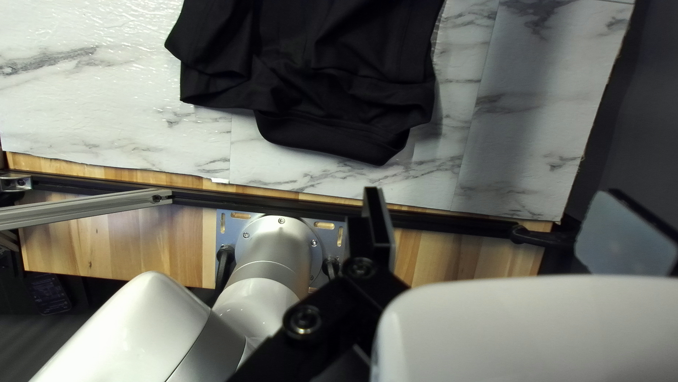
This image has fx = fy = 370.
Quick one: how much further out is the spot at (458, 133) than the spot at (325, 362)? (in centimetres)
38.4 centimetres
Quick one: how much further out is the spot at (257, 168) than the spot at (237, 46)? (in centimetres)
6.7 centimetres
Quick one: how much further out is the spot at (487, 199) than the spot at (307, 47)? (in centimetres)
6.8 centimetres
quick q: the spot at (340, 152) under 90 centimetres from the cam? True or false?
True
